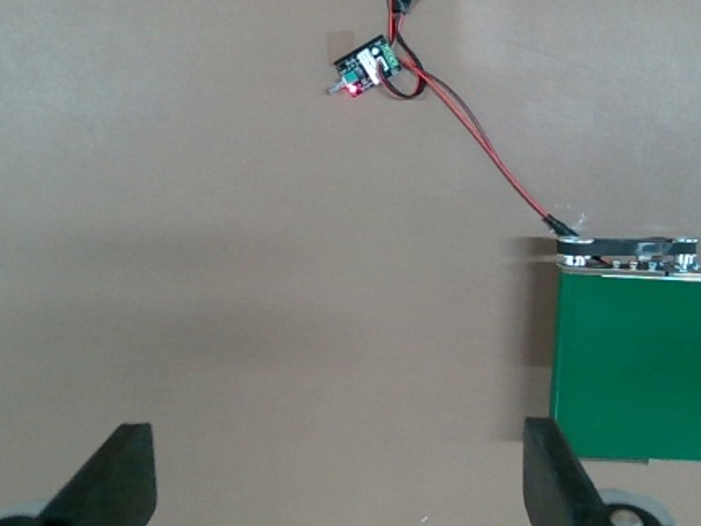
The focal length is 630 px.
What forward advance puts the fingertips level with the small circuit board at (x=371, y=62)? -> Looking down the gripper's axis, the fingertips are behind the small circuit board at (x=371, y=62) by 0.391 metres.
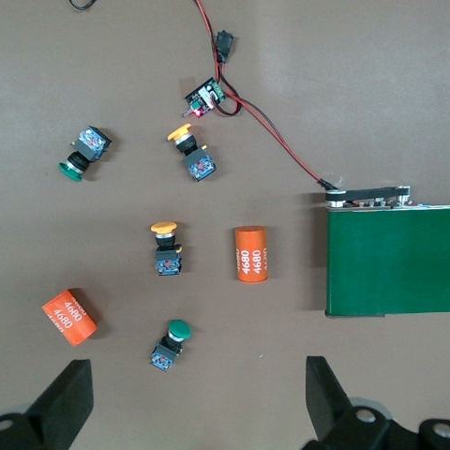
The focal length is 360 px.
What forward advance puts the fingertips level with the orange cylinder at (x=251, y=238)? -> Looking down the gripper's axis, the fingertips are behind the orange cylinder at (x=251, y=238) by 0.360 metres.
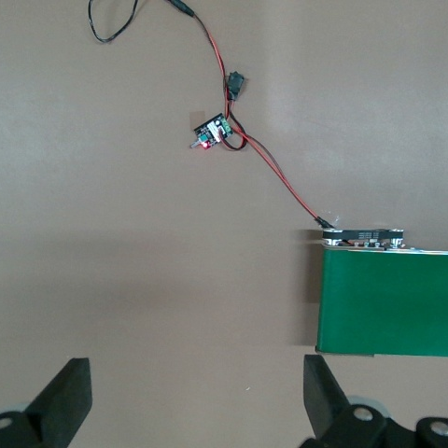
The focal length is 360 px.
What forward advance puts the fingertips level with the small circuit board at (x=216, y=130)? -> Looking down the gripper's axis, the fingertips are behind the small circuit board at (x=216, y=130) by 0.392 metres.
